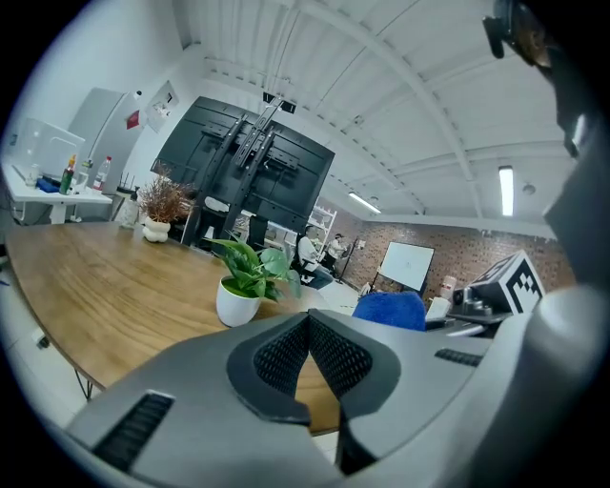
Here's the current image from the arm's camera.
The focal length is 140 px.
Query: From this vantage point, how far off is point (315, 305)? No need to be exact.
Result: Seen from the camera, point (315, 305) lies at a depth of 53 centimeters.
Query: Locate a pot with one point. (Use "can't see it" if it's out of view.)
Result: (235, 302)
